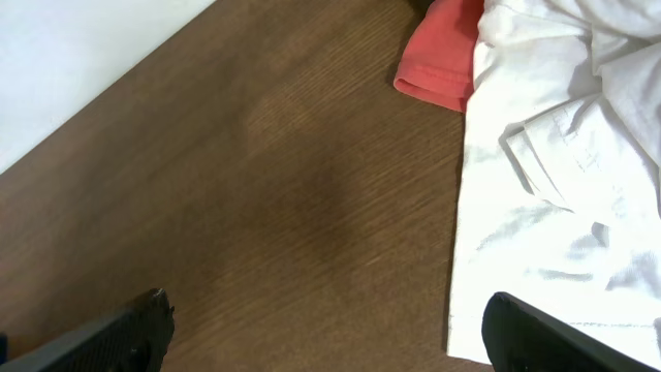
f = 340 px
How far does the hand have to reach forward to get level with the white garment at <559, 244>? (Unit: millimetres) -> 71mm
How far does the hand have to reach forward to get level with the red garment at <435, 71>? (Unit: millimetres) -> 141mm
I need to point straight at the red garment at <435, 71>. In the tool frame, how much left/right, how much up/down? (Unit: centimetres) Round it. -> right 6cm, then up 5cm
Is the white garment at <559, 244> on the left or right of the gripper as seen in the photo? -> right
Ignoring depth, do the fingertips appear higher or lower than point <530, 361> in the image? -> higher
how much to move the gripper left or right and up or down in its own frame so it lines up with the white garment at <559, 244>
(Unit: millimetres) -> right 118mm, then down 27mm
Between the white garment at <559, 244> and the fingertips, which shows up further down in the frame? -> the fingertips
